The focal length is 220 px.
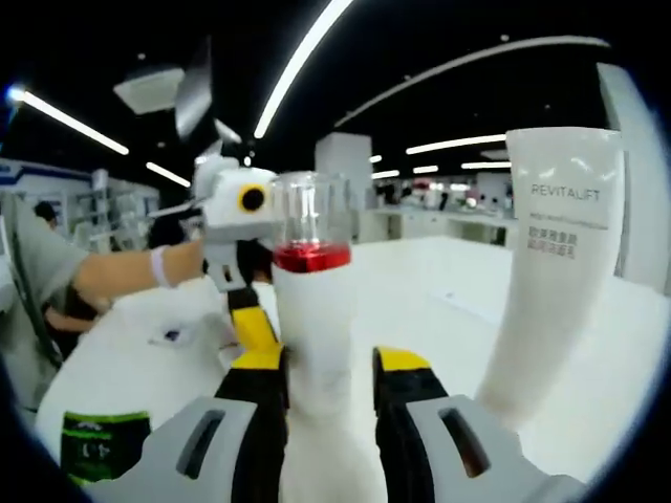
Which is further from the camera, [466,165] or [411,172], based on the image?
[411,172]

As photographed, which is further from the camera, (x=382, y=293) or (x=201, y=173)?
(x=382, y=293)

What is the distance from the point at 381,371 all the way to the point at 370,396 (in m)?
0.097

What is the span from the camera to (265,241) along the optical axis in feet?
0.687

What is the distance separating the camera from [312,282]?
9.1cm

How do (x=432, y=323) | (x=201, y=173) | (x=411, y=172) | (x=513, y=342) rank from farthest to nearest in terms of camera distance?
1. (x=411, y=172)
2. (x=432, y=323)
3. (x=201, y=173)
4. (x=513, y=342)

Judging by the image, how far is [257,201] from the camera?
7.31 inches

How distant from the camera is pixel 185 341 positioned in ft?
0.709

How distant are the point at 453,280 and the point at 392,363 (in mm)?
379

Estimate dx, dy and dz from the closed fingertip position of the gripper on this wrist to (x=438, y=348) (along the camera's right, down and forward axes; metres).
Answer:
(0.103, 0.050, 0.077)

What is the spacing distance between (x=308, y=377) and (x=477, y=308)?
291 mm

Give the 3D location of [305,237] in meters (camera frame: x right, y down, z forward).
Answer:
(-0.011, -0.006, 0.092)

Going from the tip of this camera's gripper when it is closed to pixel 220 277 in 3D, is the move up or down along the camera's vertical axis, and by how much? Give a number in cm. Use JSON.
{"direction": "up", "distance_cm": 3.5}

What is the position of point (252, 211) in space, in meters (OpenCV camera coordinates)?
(-0.072, -0.036, 0.186)

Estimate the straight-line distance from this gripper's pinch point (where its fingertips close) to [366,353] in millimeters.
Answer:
101

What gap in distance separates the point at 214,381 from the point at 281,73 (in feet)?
10.162

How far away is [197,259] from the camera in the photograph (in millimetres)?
223

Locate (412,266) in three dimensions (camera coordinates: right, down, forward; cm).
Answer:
(19.1, 3.6, 51.1)

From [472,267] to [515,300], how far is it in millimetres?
483

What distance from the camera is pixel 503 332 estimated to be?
0.077m

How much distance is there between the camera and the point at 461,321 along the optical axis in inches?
9.86

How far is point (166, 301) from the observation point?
12.66 inches

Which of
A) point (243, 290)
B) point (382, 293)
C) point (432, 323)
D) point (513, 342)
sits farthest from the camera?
point (382, 293)

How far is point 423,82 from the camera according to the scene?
2.381 metres

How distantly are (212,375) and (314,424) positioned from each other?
11.1 centimetres

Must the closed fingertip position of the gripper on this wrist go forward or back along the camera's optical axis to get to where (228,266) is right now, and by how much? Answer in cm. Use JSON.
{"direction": "forward", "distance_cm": 4.4}
